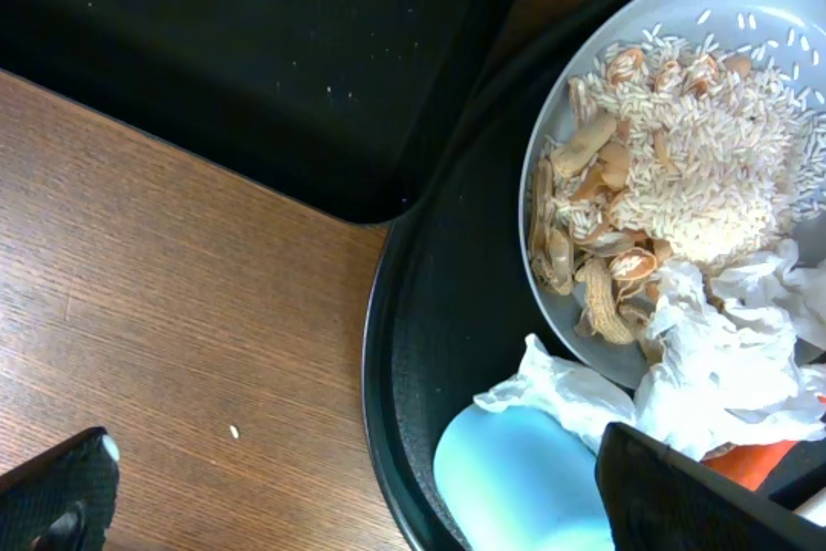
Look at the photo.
After mirroring the image left-to-right, on which side of the gripper, left or right, would the rice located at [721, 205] sit?
=> left
If the rice's image x-coordinate (increasing rightward) were mistakenly reported using the pale blue cup's, would the value be too small or too large?
=> too small
If the items were listed from top to bottom as they appear in the image, would the rice come before the pale blue cup?
=> yes
As the camera sees it, are both 'the gripper isn't left of the pale blue cup' and 'the pale blue cup isn't right of the gripper' true?
=> no
